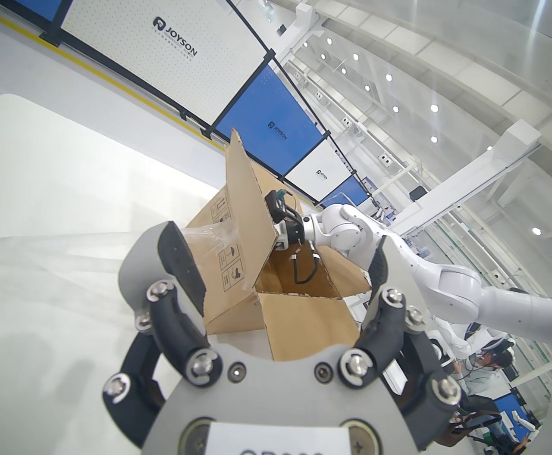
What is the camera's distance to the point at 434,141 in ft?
22.988

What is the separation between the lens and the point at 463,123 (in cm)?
630.6

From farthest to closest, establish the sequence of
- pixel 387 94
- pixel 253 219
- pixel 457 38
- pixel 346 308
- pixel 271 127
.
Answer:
pixel 387 94 > pixel 457 38 > pixel 271 127 > pixel 346 308 > pixel 253 219

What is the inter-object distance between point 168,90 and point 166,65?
22.3 cm

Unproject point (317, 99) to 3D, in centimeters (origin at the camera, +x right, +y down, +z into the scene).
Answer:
(134.6, -471.1, 743.1)

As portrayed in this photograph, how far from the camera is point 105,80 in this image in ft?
5.299

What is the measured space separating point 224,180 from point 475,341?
2517 mm

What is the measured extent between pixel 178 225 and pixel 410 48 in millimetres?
9178

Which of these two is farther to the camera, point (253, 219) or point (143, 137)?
point (143, 137)

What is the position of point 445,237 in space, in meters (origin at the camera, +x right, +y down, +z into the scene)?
(6.124, 0.359, 7.442)

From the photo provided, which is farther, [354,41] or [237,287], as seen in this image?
[354,41]

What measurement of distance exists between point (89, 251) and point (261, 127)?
9.055 ft

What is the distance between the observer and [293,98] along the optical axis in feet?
8.326

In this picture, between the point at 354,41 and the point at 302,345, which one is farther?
the point at 354,41

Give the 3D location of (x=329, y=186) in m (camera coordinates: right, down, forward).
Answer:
(1.024, -0.869, 4.335)

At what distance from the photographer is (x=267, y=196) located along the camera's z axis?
0.424 metres

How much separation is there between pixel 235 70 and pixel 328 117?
248.72 inches

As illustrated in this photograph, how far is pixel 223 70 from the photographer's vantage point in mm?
2035

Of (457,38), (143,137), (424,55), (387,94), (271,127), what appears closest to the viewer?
(143,137)

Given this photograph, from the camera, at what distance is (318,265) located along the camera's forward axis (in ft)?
1.843

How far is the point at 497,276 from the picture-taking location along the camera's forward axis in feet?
21.912

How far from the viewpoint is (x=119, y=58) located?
1678 mm

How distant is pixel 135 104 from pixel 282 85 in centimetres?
155.8
